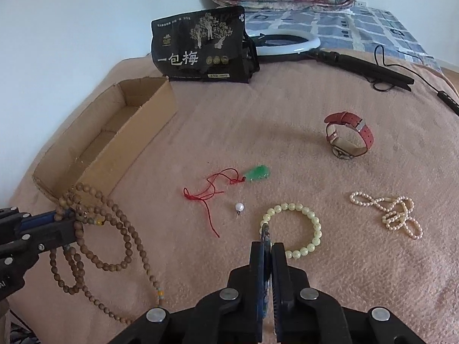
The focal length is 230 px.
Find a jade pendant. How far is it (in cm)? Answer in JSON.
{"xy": [257, 172], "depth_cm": 27.1}
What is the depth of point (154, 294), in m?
0.197
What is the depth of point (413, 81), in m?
0.350
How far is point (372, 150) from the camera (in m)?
0.279
